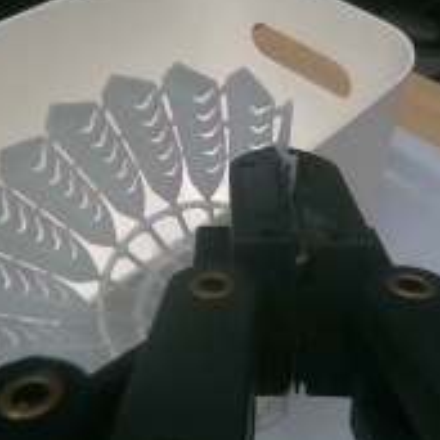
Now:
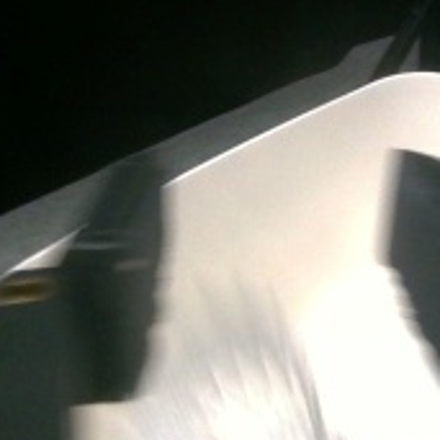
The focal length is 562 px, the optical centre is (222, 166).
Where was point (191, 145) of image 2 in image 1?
hidden
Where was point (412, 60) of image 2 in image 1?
hidden
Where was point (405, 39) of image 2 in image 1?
out of view
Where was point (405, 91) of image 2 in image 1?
out of view
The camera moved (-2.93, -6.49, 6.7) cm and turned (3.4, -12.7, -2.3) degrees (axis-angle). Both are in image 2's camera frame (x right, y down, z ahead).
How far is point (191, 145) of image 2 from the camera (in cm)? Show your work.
In image 1: hidden, so can't triangulate
Estimated depth ≈ 147.7 cm
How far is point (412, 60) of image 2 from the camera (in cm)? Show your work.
In image 1: hidden, so can't triangulate
Estimated depth ≈ 145.1 cm
